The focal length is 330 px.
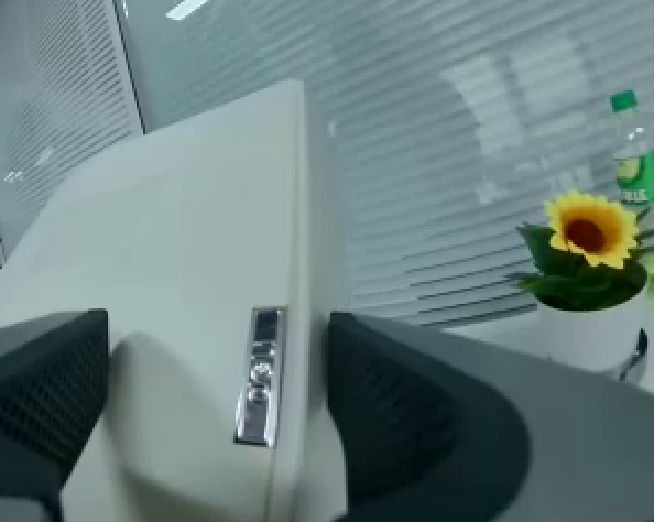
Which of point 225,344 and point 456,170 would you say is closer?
point 225,344

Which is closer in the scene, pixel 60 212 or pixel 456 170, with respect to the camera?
pixel 60 212

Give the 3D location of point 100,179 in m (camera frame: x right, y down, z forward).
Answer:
(-0.125, -0.040, 0.153)

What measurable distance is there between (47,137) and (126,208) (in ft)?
3.298

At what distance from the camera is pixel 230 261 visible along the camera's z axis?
0.108 metres

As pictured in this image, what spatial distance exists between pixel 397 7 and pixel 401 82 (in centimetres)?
11.0

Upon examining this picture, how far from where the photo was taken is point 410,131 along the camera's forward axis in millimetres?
458

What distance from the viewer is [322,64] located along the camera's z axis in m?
0.455

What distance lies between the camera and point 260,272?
0.105 metres

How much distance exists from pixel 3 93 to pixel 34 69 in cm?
31.3

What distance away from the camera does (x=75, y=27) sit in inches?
22.35

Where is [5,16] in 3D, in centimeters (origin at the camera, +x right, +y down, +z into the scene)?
(-123.5, -90.7, 65.5)

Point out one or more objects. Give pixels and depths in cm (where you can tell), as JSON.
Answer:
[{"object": "small metal tag", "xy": [258, 377]}, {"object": "panel", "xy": [172, 219], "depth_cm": 12.0}]

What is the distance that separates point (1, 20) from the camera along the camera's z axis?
67.0 cm

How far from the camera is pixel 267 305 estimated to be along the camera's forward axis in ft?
0.329

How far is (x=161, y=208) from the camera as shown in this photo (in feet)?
0.407

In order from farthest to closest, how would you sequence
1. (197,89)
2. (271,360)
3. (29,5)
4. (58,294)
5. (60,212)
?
1. (29,5)
2. (197,89)
3. (60,212)
4. (58,294)
5. (271,360)

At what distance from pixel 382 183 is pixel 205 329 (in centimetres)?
43.2
